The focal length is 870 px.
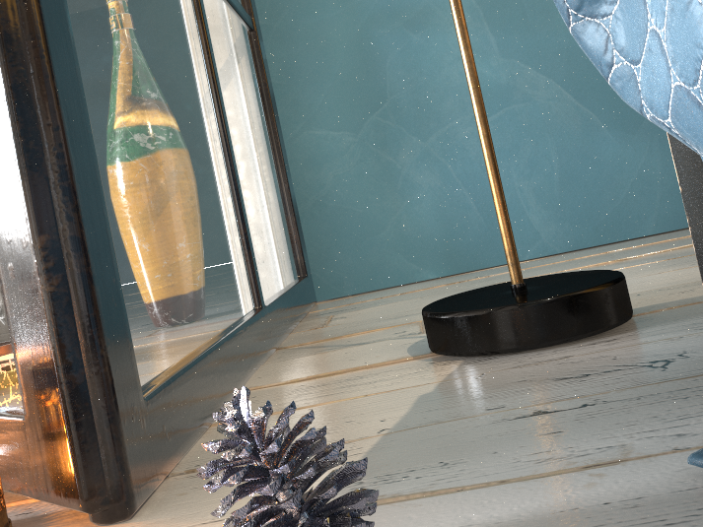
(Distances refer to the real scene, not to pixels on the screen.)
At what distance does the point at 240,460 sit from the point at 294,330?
110cm

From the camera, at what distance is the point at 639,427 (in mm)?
598

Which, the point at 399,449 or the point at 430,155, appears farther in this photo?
the point at 430,155

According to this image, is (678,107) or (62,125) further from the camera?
(62,125)

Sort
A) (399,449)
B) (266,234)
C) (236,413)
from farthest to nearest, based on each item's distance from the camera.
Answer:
(266,234), (399,449), (236,413)

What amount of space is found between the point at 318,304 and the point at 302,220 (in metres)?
0.20

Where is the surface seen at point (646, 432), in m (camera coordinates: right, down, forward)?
(0.19, 0.11, 0.58)

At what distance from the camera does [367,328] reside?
1.37 m

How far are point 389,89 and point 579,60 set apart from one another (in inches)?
16.6

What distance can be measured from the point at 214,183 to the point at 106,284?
53 centimetres

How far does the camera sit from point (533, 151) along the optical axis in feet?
6.37

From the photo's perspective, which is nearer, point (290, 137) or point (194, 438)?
point (194, 438)

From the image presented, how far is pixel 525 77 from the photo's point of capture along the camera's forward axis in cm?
193

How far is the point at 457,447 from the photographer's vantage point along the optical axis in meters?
0.63

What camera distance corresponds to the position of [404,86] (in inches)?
76.6

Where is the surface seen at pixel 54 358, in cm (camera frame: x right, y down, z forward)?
(-20, 6, 60)

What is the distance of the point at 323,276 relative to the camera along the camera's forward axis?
1.98 metres

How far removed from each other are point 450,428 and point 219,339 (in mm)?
393

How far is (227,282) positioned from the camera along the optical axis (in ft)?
3.68

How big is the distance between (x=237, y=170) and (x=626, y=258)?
2.47 feet

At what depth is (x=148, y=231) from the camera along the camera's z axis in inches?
31.9

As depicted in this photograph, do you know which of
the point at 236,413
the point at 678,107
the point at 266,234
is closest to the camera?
the point at 678,107

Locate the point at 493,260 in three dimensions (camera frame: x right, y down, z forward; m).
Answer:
(0.31, -0.01, 1.96)
